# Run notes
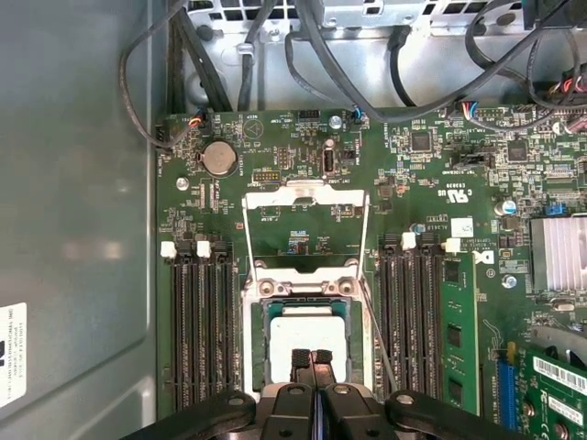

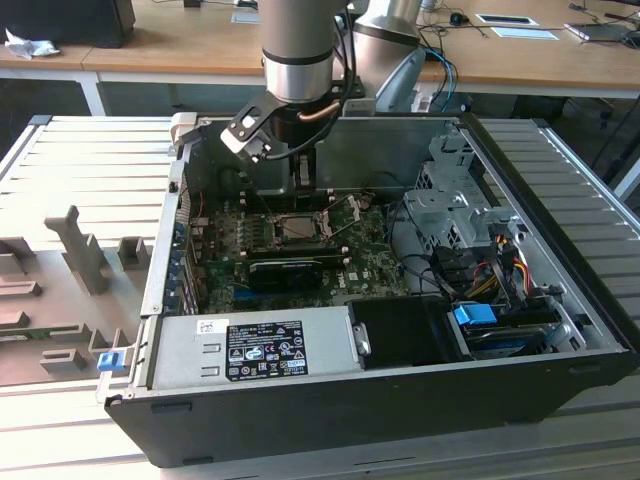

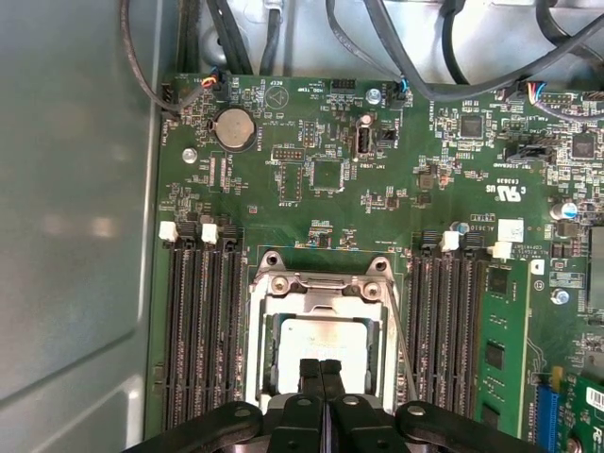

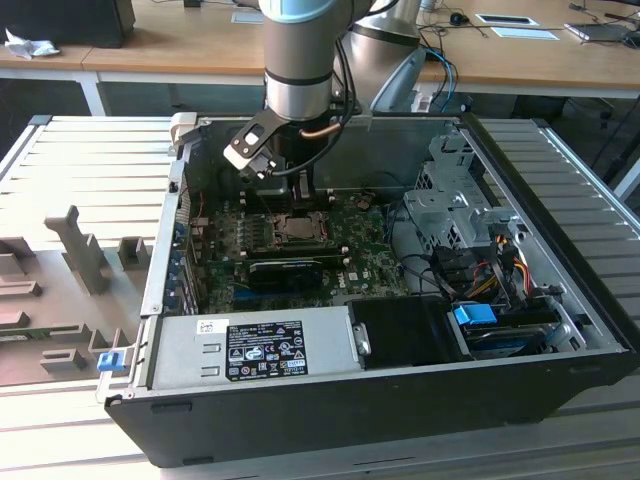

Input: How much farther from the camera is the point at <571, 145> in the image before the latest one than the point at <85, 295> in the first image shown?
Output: 0.040 m
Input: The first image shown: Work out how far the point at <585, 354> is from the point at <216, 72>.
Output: 0.253 m
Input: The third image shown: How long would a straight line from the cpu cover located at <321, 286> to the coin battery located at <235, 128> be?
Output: 0.091 m
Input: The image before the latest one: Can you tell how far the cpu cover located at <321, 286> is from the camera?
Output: 0.188 m
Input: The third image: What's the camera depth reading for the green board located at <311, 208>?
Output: 0.195 m
